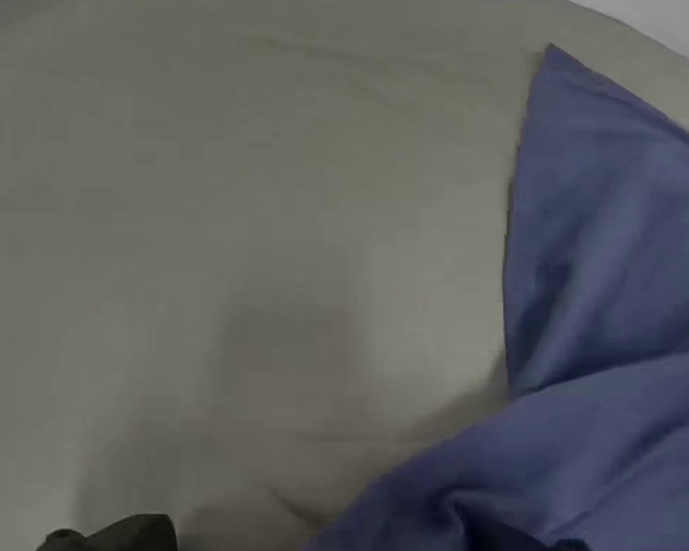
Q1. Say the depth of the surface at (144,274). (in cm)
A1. about 14.7 centimeters

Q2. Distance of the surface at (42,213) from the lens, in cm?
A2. about 16.2 centimeters

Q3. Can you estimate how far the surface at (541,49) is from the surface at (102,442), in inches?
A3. about 17.4 inches

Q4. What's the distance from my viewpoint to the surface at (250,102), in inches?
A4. about 8.4 inches

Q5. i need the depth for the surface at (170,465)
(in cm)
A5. about 11.3 centimeters

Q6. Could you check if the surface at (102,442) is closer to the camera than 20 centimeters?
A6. yes

